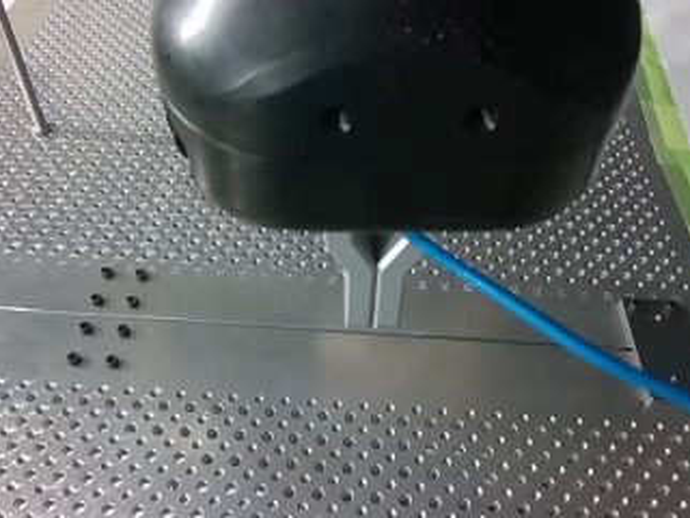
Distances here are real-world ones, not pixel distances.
> Find the distance between point [76, 221] and point [70, 389].
7.3 inches
> Which one is closer to the lens, point [76, 301] or point [261, 430], in this image?
point [261, 430]
> Give me the range from the camera to point [70, 389].
19.3 inches
> Work out how far point [195, 445] is from the camera's viewpoint.
18.5 inches
> Verify: point [499, 339] has smaller depth from the camera than point [617, 195].
yes
> i need the depth for point [76, 221]
24.1 inches
> I want to know how far point [195, 445] is from point [76, 301].
6.8 inches
